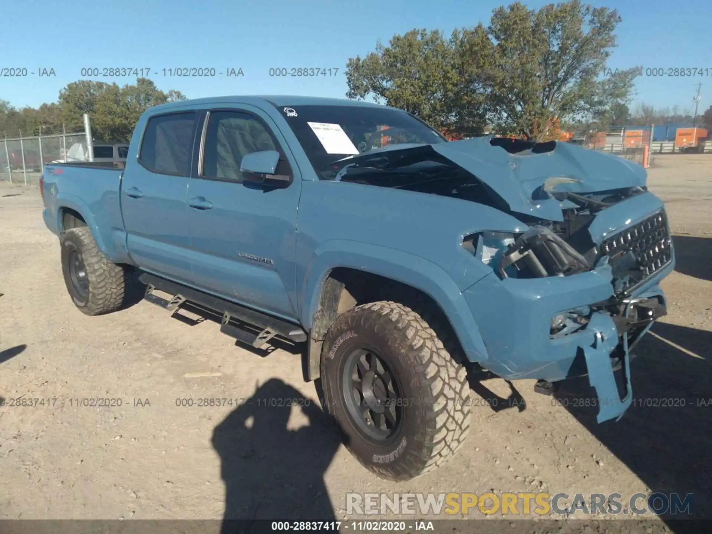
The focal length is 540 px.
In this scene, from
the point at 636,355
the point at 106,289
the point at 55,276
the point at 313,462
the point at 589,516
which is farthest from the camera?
the point at 55,276

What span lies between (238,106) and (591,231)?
2436 millimetres

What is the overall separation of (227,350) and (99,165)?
2797 millimetres

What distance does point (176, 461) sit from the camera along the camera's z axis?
3107 millimetres

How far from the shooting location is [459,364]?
2.74 meters

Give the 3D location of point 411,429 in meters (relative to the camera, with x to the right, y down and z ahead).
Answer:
(0.28, 0.80, 2.66)

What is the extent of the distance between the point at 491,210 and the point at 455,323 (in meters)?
0.55

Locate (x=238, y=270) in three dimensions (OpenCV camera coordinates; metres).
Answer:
(-0.79, 0.03, 3.63)

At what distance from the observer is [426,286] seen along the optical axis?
8.25ft

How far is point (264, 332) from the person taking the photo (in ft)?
11.6

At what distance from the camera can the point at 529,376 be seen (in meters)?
2.51

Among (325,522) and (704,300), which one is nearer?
(325,522)

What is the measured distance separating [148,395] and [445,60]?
21264 millimetres

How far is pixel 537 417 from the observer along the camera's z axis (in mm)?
3469

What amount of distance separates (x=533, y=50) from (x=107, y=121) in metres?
25.1

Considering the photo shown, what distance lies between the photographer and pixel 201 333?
201 inches

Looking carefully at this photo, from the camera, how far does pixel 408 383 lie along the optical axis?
2627 millimetres

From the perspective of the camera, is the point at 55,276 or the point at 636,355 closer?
the point at 636,355

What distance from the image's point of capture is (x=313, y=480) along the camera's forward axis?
293 centimetres

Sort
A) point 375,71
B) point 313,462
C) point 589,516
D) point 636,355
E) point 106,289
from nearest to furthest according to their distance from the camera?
point 589,516
point 313,462
point 636,355
point 106,289
point 375,71

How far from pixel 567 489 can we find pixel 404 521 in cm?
88

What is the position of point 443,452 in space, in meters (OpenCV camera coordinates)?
(0.43, 0.92, 2.65)

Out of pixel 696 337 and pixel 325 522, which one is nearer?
pixel 325 522
